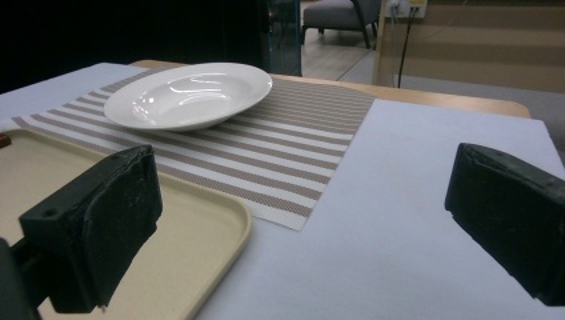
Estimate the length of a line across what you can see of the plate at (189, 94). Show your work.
Physical size ≈ 20.6 cm
Edges: (104, 115), (272, 81)
Apparent size = √((272 - 104)² + (115 - 81)²) = 171 px
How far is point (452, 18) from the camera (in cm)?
122.5
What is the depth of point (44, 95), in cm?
49.5
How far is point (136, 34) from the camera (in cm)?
108.5
